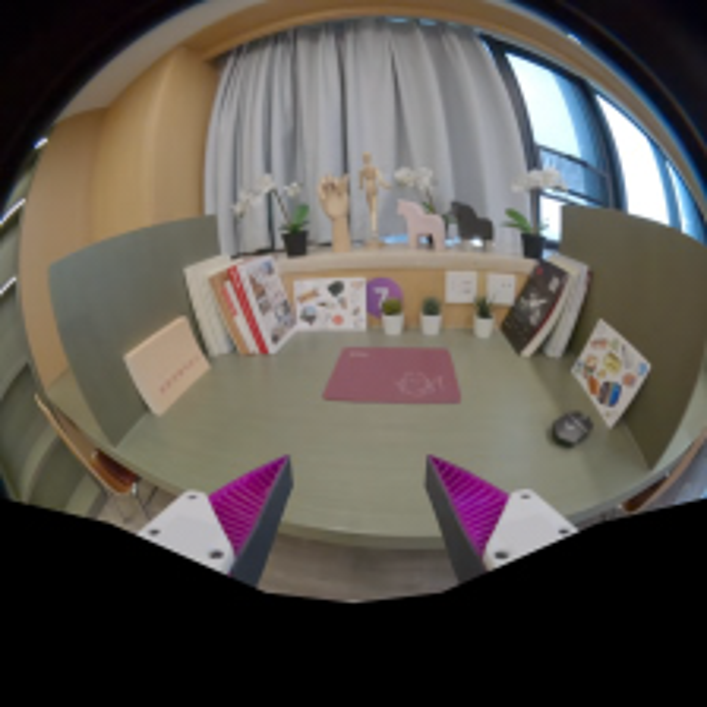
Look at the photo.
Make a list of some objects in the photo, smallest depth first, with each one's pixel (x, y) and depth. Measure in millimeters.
black computer mouse: [572, 427]; 337 mm
white orchid plant: [544, 178]; 483 mm
book: [168, 364]; 538 mm
book: [557, 342]; 554 mm
book: [541, 298]; 569 mm
maroon desk mat: [361, 374]; 587 mm
book: [228, 307]; 647 mm
small potted plant: [484, 320]; 668 mm
book: [213, 332]; 686 mm
wooden hand model: [336, 190]; 692 mm
book: [269, 314]; 701 mm
small potted plant: [430, 317]; 704 mm
pink horse figurine: [421, 225]; 723 mm
white orchid plant: [421, 181]; 726 mm
small potted plant: [392, 314]; 739 mm
wooden mannequin figure: [370, 178]; 755 mm
white orchid plant: [295, 222]; 768 mm
book: [320, 304]; 791 mm

